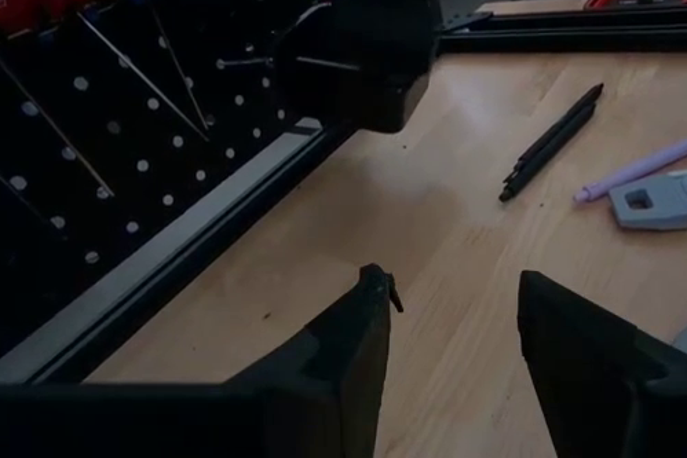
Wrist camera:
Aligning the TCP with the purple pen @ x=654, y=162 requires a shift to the right.
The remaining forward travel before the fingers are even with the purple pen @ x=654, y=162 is 21.2cm.
